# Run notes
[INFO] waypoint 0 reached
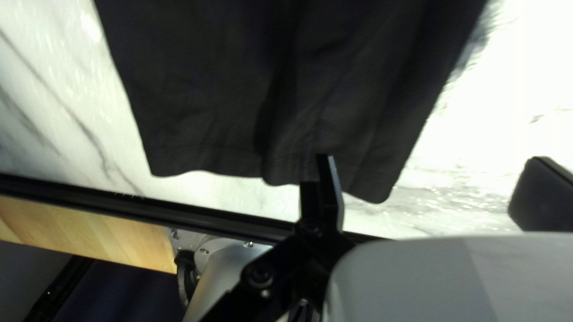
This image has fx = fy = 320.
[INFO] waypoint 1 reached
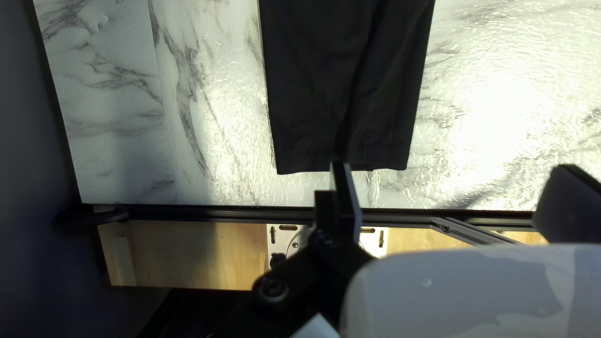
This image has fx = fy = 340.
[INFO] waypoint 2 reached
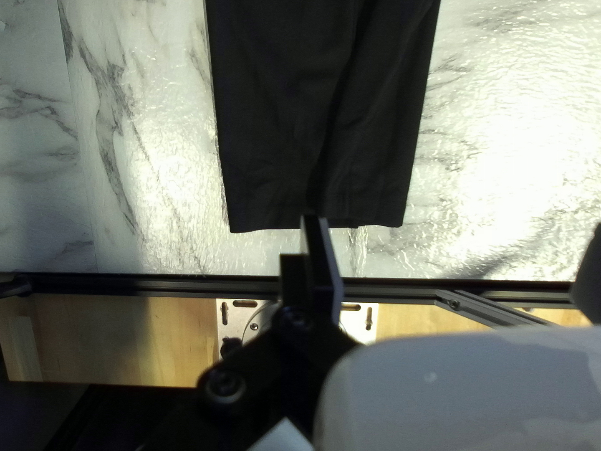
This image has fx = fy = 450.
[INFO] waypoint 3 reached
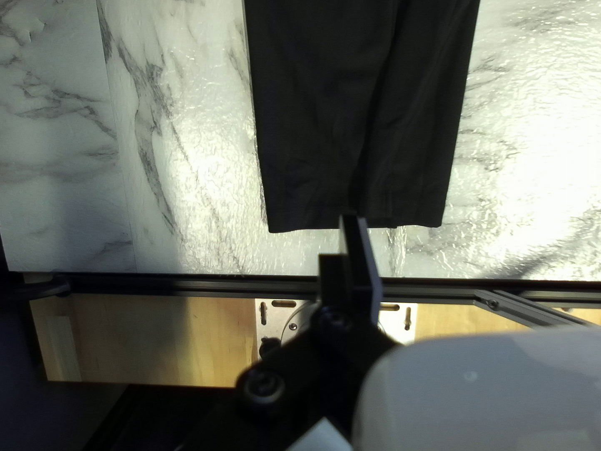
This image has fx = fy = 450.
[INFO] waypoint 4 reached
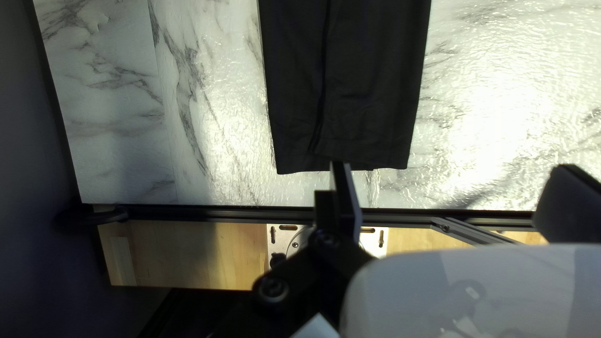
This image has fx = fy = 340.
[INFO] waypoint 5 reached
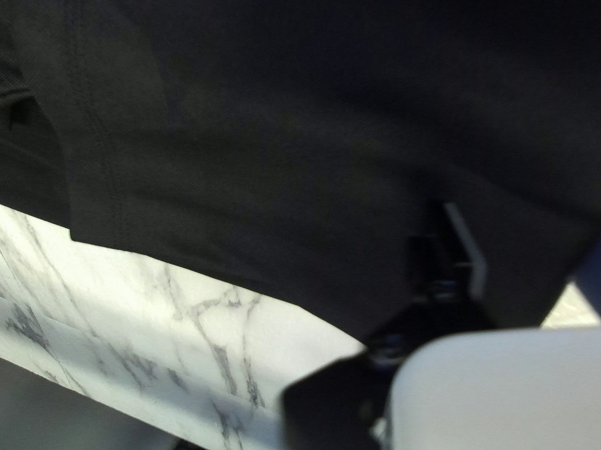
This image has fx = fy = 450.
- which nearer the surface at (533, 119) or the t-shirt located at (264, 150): the surface at (533, 119)
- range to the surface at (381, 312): 0.216 m
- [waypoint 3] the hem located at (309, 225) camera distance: 0.487 m
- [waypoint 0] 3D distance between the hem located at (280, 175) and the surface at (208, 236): 0.154 m
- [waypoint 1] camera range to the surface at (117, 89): 0.478 m
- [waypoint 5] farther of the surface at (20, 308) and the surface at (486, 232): the surface at (20, 308)
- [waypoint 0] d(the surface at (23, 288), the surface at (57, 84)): 0.507 m
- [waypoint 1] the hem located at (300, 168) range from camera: 0.485 m
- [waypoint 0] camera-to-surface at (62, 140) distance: 0.274 m
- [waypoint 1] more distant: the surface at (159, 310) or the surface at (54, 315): the surface at (159, 310)
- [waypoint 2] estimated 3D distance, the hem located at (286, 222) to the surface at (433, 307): 0.192 m
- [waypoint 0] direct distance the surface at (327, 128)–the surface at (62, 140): 0.224 m
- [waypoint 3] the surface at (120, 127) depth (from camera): 0.479 m
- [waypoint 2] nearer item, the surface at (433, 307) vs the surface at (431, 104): the surface at (431, 104)
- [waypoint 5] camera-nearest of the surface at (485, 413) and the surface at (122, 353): the surface at (485, 413)
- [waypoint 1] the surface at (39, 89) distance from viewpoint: 0.487 m
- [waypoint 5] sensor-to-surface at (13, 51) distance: 0.180 m
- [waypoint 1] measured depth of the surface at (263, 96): 0.465 m
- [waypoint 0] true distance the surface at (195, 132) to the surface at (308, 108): 0.085 m
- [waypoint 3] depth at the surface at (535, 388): 0.072 m
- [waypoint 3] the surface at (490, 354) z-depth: 0.078 m
